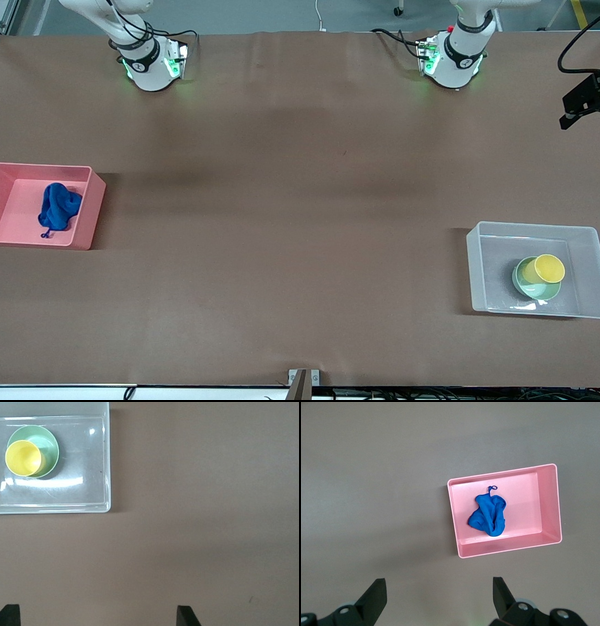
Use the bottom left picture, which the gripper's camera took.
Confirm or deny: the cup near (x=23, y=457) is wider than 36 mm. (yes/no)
Yes.
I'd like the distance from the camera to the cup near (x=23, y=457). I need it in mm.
573
